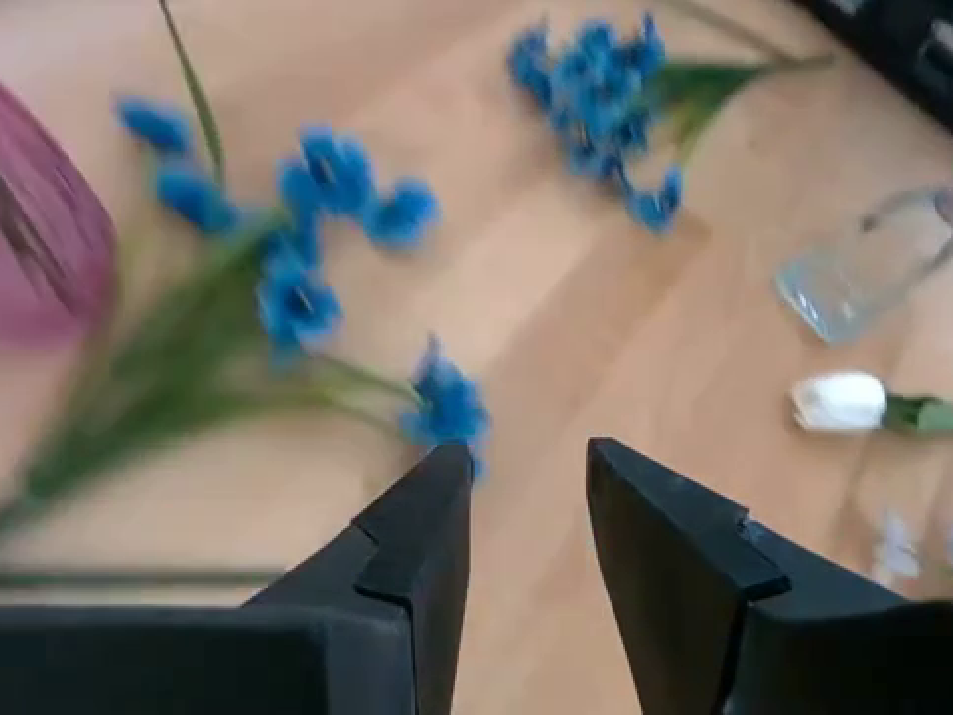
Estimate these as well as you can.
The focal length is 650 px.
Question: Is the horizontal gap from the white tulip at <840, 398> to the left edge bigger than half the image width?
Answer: Yes

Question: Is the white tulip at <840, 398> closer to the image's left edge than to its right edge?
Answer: No

